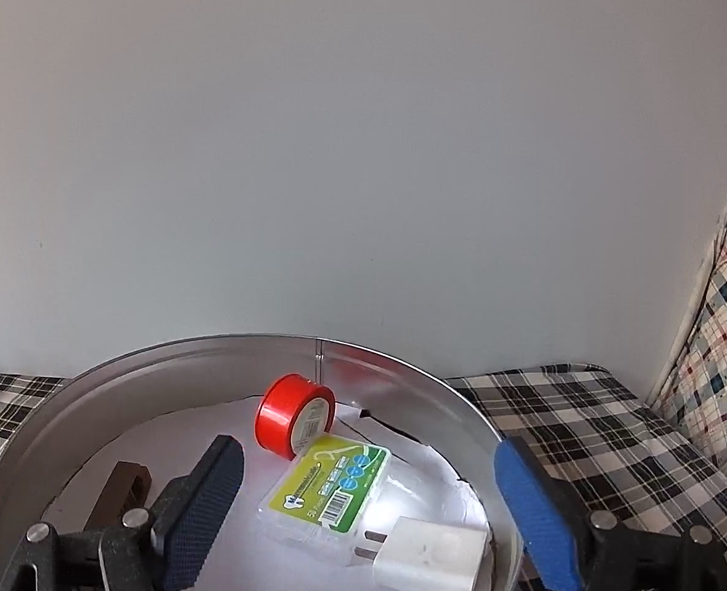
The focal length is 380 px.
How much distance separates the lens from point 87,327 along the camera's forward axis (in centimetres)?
30.4

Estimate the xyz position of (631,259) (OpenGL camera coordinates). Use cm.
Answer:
(32.1, 5.3, -37.1)

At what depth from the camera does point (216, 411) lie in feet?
0.892

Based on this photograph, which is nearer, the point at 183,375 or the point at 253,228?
the point at 183,375

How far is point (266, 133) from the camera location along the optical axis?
289 millimetres

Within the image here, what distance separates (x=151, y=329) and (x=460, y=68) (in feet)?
1.213

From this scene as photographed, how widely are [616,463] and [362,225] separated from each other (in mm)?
296

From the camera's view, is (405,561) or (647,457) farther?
(647,457)

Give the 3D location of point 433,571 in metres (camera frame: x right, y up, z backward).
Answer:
(0.031, -0.119, -0.130)

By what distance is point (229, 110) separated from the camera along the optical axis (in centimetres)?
27.8

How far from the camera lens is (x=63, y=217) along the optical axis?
27.5 centimetres

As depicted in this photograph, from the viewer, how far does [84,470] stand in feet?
0.587

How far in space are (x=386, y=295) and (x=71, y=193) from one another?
1.062 ft

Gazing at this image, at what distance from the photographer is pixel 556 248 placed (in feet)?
1.159

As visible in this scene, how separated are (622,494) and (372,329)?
26.2 centimetres

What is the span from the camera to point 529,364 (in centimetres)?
39.1

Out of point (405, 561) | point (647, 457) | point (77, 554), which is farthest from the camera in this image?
point (647, 457)

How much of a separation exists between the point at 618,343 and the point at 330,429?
38.9cm

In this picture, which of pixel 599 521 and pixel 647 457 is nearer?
pixel 599 521

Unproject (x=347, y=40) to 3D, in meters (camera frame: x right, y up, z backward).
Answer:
(-0.014, 0.221, -0.271)

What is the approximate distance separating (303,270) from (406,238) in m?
0.094

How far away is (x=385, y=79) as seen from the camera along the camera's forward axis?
286mm

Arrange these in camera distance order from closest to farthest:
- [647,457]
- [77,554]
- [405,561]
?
1. [77,554]
2. [405,561]
3. [647,457]
